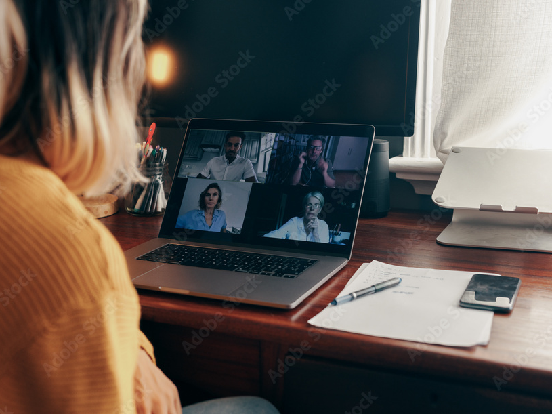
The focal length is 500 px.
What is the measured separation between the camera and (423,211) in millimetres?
1195

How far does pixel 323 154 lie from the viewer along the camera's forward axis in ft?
3.14

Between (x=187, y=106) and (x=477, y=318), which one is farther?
(x=187, y=106)

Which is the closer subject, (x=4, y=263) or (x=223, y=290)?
(x=4, y=263)

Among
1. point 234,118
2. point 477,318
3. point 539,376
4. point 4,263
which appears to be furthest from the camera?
point 234,118

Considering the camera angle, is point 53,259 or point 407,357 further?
point 407,357

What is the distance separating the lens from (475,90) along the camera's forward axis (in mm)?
1086

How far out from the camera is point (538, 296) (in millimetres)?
685

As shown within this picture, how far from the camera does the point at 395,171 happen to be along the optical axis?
47.2 inches

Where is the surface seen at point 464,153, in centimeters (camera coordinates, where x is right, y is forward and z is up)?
(38, 103, 11)

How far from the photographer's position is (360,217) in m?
1.14

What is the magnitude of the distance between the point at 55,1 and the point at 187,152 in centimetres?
57

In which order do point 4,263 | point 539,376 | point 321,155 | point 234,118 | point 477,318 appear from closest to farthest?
1. point 4,263
2. point 539,376
3. point 477,318
4. point 321,155
5. point 234,118

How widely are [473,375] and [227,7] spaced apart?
87 centimetres

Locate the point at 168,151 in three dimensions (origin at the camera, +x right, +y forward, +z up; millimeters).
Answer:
(-312, 1449, 161)

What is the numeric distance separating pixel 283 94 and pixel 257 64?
0.09 metres

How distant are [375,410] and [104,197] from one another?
831 mm

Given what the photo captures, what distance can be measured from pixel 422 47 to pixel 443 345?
31.9 inches

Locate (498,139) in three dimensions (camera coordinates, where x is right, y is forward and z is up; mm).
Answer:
(468, 1083, 141)

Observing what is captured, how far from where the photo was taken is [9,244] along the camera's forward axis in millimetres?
424

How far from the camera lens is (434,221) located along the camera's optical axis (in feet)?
3.64

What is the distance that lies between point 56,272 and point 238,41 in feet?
2.58

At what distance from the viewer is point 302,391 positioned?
701 mm
